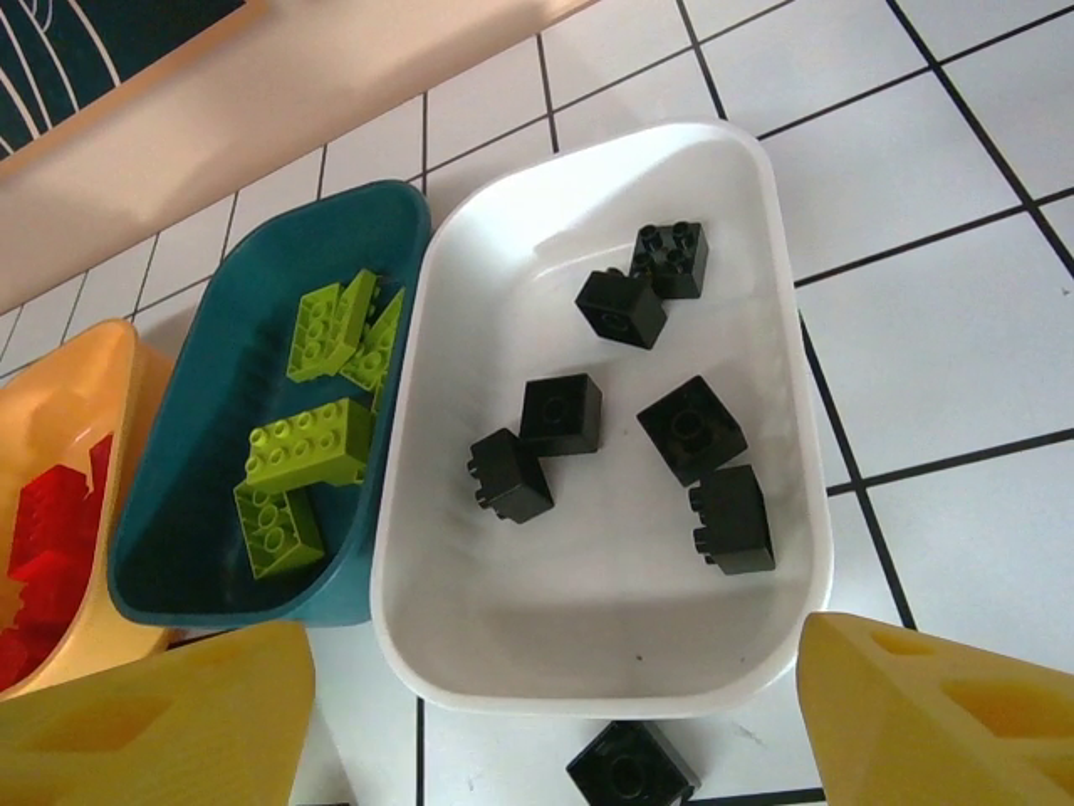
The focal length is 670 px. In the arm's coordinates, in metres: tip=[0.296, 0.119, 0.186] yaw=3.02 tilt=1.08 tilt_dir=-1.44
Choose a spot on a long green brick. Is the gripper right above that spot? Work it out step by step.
Long green brick: pixel (314, 445)
Spot straight below the gripper: (770, 752)
Offset right in the image ~ -0.184 m
Offset up in the image ~ 0.142 m
Image right, in the arm's axes = (cos(yaw), sin(yaw)) = (cos(3.02), sin(3.02)) = (-0.993, 0.121)
Image up, in the arm's axes = (-sin(yaw), cos(yaw)) = (-0.121, -0.993)
Move = offset right * image right + offset up * image up = -0.184 * (-0.993, 0.121) + 0.142 * (-0.121, -0.993) = (0.166, -0.163) m
New position = tip + move = (0.296, 0.119) + (0.166, -0.163) = (0.462, -0.044) m
Distance to move = sqrt(0.166**2 + (-0.163)**2) = 0.233 m
Lined up (within 0.02 m)? 0.233 >= 0.02, so no
